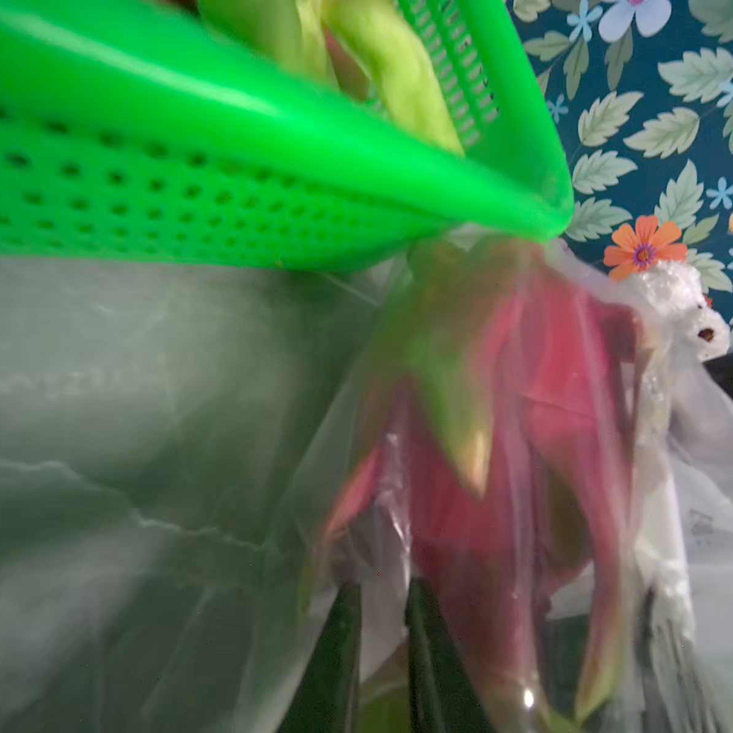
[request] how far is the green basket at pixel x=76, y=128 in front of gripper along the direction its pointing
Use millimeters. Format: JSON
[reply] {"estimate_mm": 16}
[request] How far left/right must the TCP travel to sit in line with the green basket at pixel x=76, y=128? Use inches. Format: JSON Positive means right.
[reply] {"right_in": -2.1}
